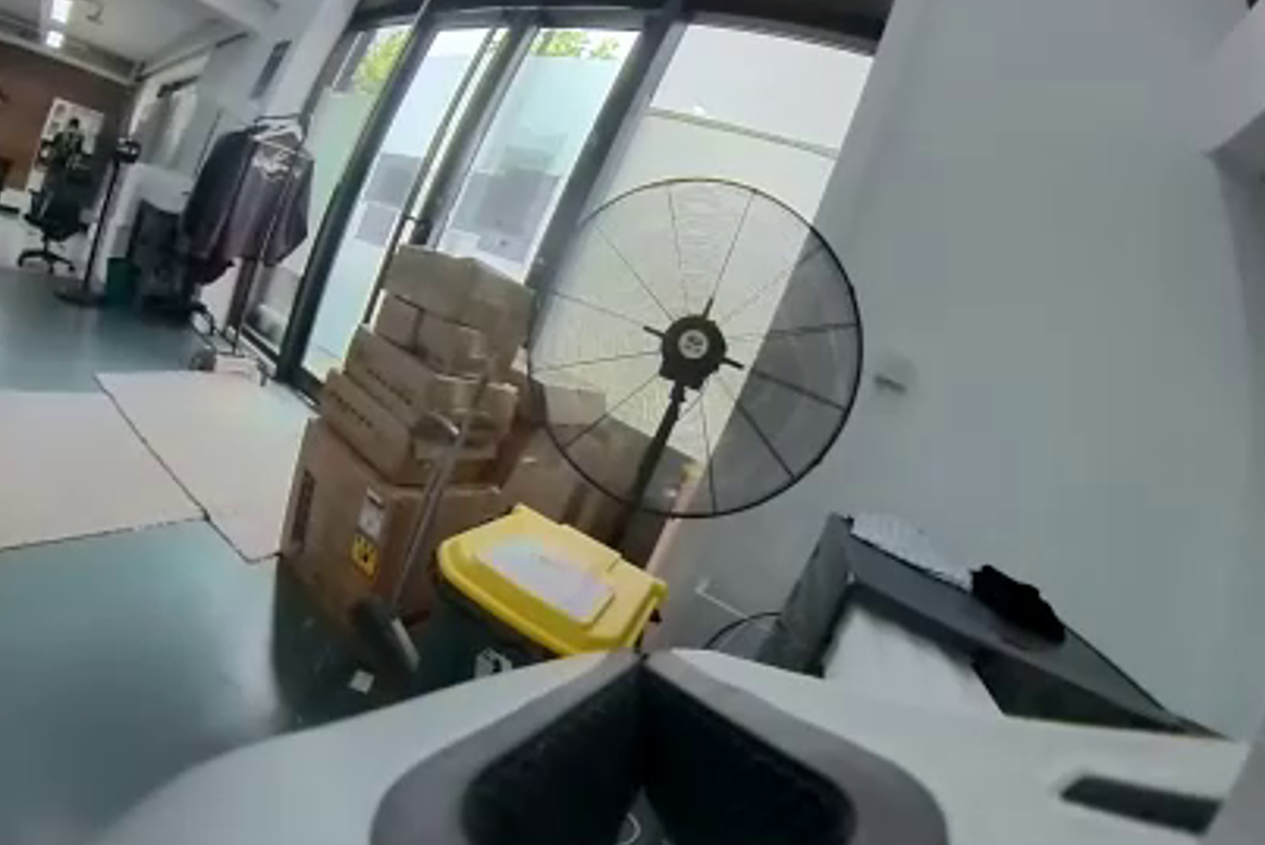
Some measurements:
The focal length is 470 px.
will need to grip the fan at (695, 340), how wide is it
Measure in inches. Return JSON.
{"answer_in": 31.0}
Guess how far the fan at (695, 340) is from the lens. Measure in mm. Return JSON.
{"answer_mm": 1012}
